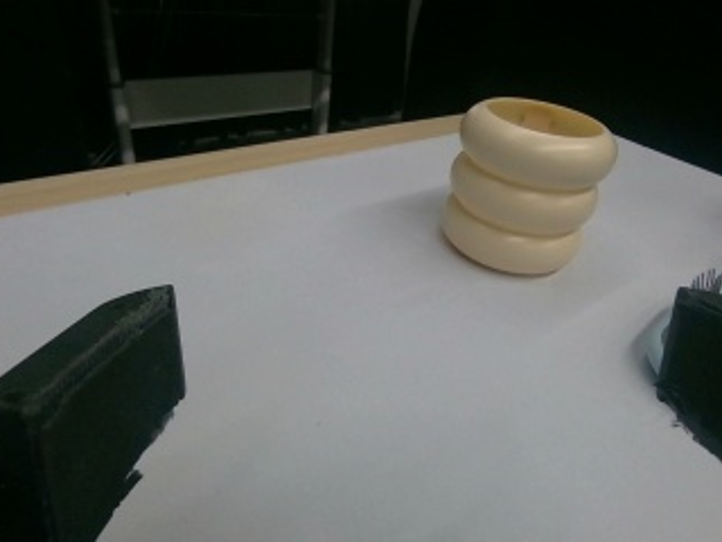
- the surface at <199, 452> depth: 20.5 centimetres.
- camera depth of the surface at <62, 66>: 120.8 centimetres.
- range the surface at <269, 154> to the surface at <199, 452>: 36.3 centimetres.
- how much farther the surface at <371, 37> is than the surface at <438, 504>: 210.9 centimetres.
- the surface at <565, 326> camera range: 30.1 centimetres.
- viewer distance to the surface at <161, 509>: 18.5 centimetres.
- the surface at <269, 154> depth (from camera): 51.0 centimetres.
